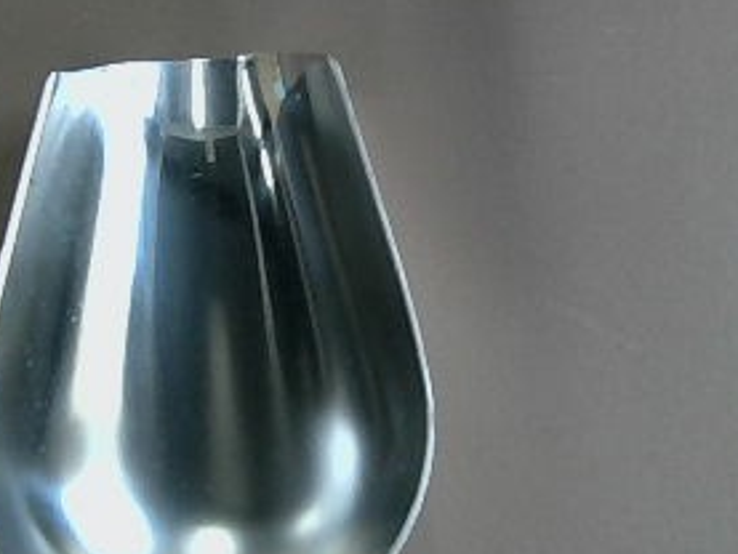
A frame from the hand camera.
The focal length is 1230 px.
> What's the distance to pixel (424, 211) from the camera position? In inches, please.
About 11.8in.
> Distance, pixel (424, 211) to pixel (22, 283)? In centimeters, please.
The distance is about 9.7cm.
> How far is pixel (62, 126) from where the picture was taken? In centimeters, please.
Roughly 27.8cm from the viewpoint.
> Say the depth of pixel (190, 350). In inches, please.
Roughly 10.8in from the viewpoint.
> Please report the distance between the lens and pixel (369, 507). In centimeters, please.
Pixel (369, 507) sits about 25.9cm away.
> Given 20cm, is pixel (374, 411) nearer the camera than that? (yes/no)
No
